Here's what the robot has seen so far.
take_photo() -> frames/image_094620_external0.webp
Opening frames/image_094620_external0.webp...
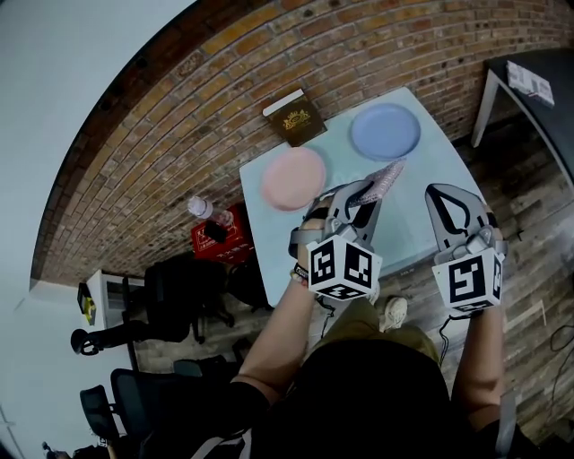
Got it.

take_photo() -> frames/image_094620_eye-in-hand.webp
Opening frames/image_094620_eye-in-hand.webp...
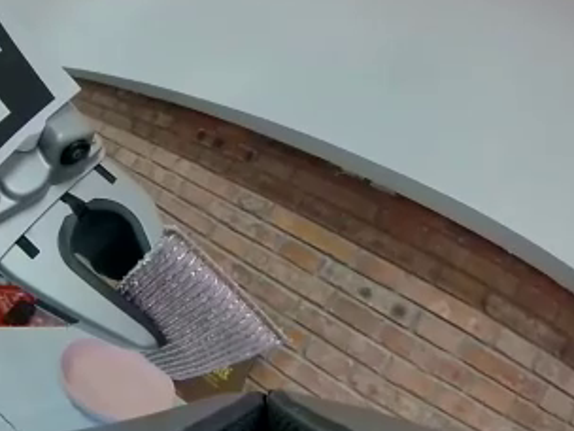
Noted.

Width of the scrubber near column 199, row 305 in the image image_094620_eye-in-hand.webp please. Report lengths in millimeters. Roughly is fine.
Approx. 79 millimeters
